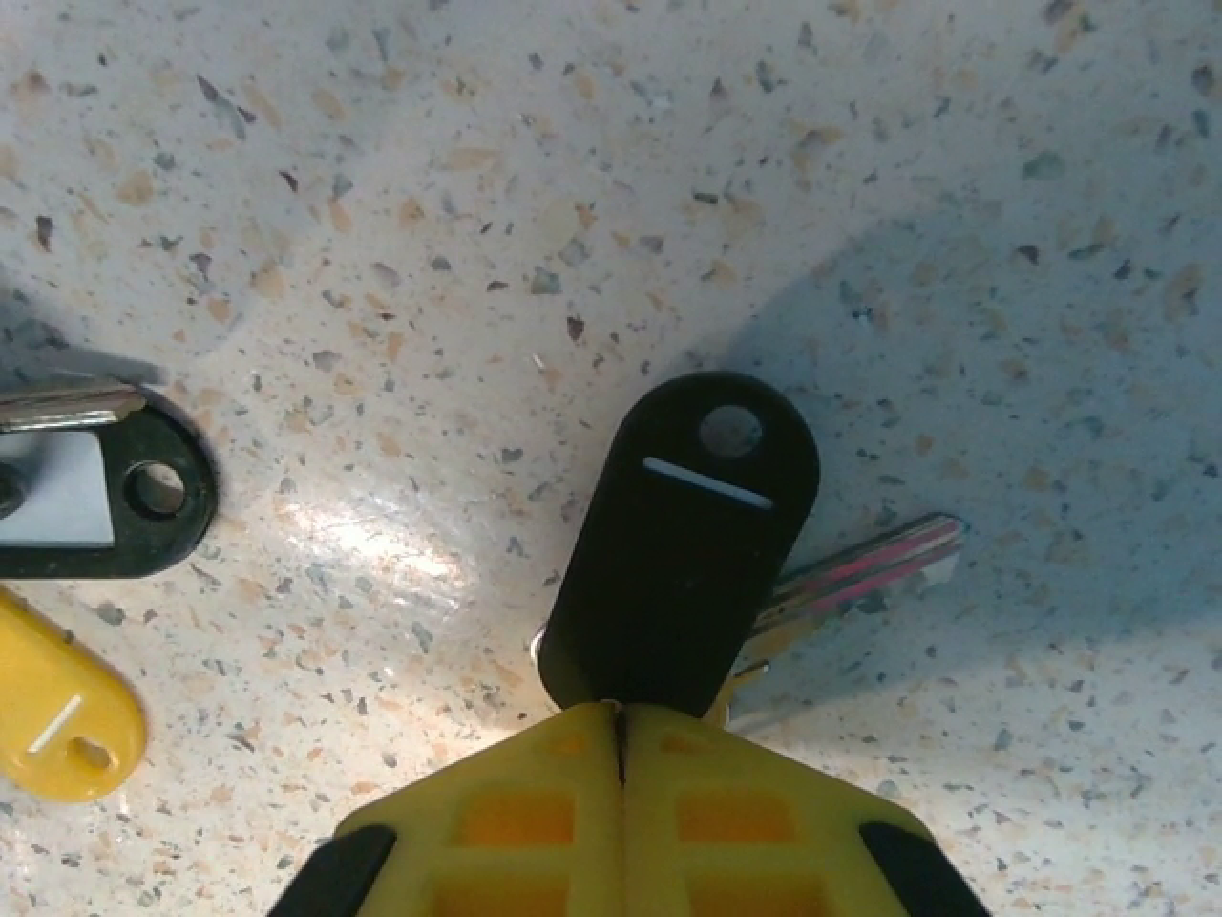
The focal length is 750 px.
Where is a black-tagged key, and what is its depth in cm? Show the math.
Position in the image: (678, 545)
Edge pixels: (584, 517), (773, 585)
Size in the image = sqrt((773 - 584)**2 + (585 - 517)**2) = 201 px
Real size ~ 2.2 cm
Distance = focal length * real size / size in the image = 750 * 2.2 / 201 = 8.2 cm
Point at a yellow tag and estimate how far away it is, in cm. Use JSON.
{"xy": [58, 726], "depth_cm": 10.2}
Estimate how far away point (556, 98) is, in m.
0.07
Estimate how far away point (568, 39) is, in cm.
7.2
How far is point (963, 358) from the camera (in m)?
0.08
